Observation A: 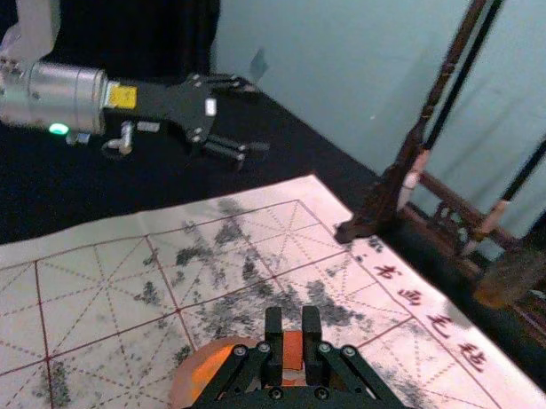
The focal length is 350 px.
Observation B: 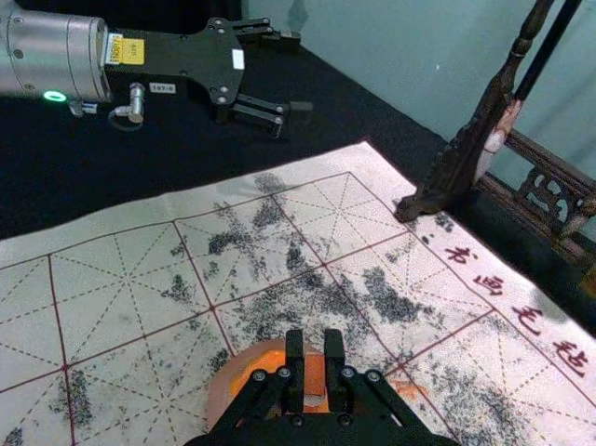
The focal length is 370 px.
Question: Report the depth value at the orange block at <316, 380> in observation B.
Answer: The depth is 14.5 cm.

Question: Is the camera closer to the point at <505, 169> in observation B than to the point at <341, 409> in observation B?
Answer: No.

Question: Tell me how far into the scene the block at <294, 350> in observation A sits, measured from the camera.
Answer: Roughly 14.7 cm.

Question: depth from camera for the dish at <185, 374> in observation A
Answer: The dish at <185, 374> in observation A sits about 24.7 cm away.

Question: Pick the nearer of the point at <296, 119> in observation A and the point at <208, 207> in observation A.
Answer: Looks like the point at <208, 207> in observation A.

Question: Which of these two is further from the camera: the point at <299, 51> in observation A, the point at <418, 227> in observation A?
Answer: It would be the point at <299, 51> in observation A.

